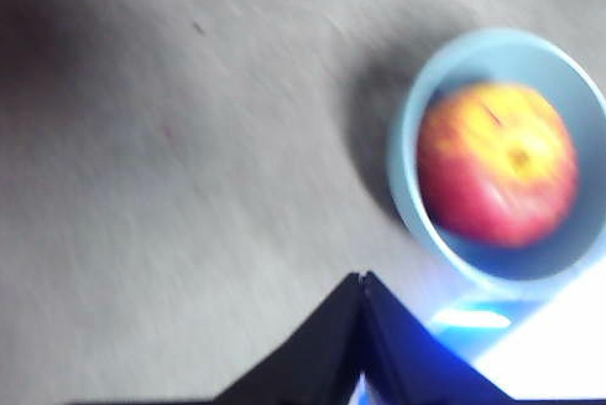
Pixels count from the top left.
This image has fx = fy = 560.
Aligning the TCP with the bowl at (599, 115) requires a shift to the right.
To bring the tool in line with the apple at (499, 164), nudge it right.
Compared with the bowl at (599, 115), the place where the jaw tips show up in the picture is lower.
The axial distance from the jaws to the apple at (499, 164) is 0.120 m.
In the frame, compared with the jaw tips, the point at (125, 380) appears lower.
